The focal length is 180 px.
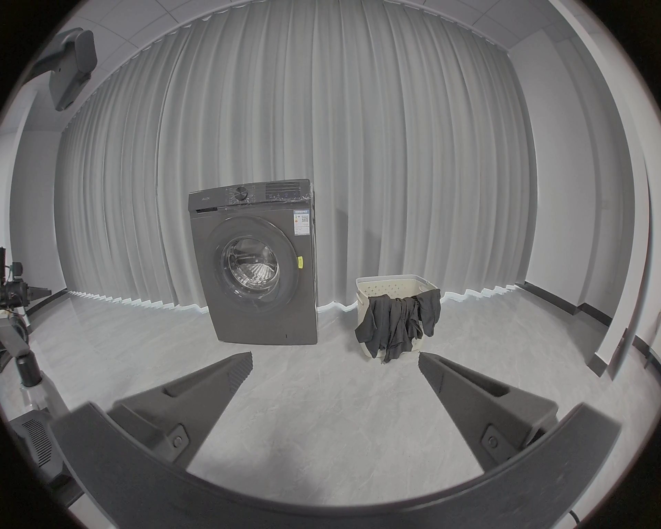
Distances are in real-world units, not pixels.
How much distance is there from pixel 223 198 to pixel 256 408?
90.5cm

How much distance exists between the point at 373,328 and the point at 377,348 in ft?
0.350

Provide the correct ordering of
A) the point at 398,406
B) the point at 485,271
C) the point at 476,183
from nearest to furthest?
the point at 398,406 → the point at 476,183 → the point at 485,271

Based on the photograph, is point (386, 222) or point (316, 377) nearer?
point (316, 377)

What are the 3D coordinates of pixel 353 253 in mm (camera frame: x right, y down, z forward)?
(153, -76, 1252)

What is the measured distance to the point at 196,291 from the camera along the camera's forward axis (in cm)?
122.2

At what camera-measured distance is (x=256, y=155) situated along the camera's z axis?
1.045 meters

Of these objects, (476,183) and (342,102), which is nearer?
(342,102)

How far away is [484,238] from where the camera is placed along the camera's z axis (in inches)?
50.02

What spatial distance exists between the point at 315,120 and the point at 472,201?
52.09 inches

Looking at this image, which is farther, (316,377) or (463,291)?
(463,291)

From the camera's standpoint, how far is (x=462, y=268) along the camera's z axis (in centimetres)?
132.7

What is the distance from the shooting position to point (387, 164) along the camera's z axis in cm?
106.5

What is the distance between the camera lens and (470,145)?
1.046 metres

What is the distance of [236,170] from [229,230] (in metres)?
0.656

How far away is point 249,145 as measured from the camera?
104.8 centimetres

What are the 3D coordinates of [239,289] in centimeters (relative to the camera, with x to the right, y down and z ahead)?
(-46.7, 13.0, 85.1)

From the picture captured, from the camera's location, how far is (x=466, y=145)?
1053 mm

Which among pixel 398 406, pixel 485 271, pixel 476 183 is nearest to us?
pixel 398 406

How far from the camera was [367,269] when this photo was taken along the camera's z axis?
1326 millimetres

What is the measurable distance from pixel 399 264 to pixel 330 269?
513 millimetres

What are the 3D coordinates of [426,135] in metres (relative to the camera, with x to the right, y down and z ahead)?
(0.688, -0.929, 1.025)

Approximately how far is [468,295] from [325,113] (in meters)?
1.897
